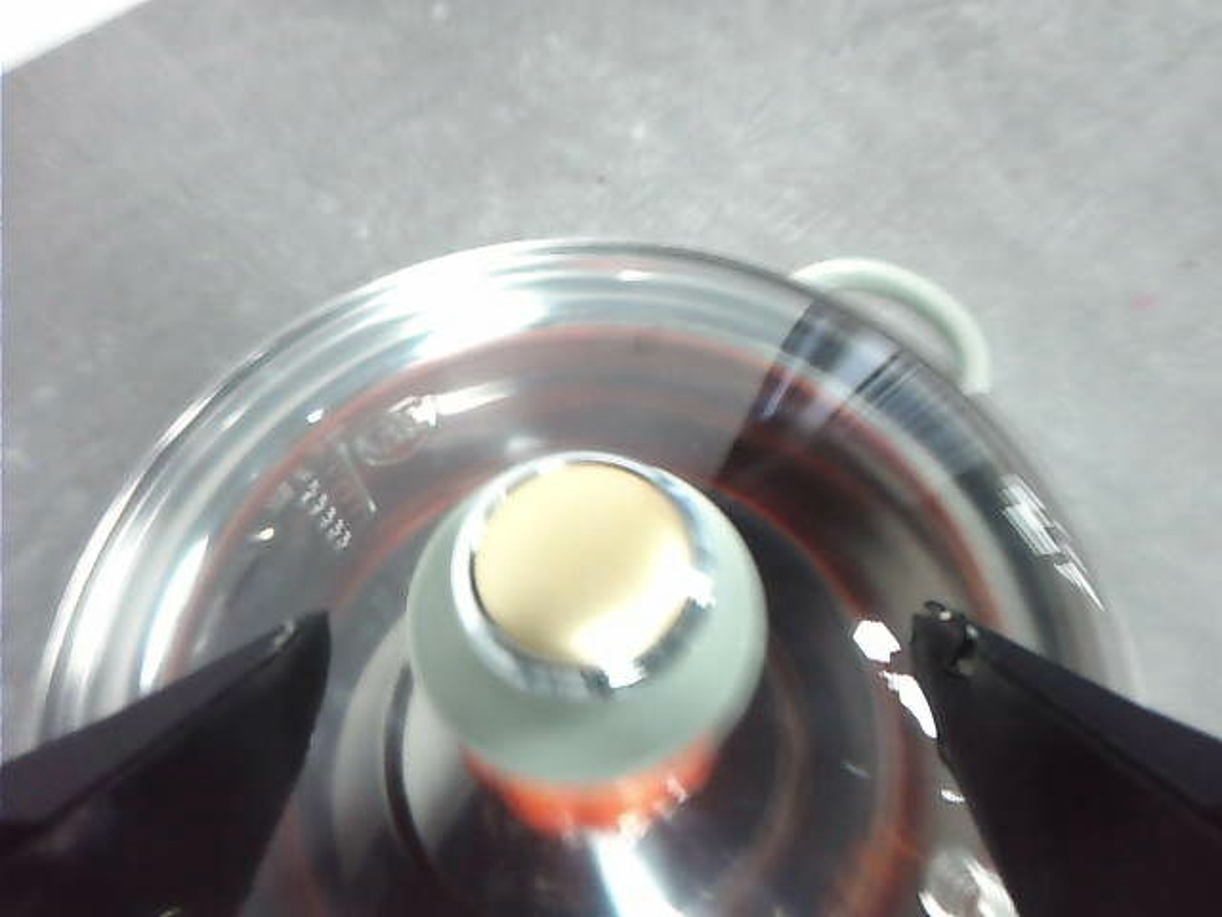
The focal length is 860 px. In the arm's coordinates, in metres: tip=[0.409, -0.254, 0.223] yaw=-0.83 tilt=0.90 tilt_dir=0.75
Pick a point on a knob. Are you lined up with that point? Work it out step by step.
Knob: pixel (587, 616)
Going straight down, the gripper lands at: (626, 666)
Offset right in the image ≈ -0.007 m
Offset up in the image ≈ 0.008 m
Image right, in the arm's axes = (cos(yaw), sin(yaw)) = (cos(-0.83), sin(-0.83)) = (0.675, -0.738)
Image up, in the arm's axes = (-sin(yaw), cos(yaw)) = (0.738, 0.675)
Move = offset right × image right + offset up × image up = -0.007 × (0.675, -0.738) + 0.008 × (0.738, 0.675) = (0.001, 0.011) m
Goal = tip + move = (0.409, -0.254) + (0.001, 0.011) = (0.410, -0.243) m
Length of the move = √(0.001² + 0.011²) = 0.011 m
Lined up (within 0.02 m)? 0.011 < 0.02, so yes
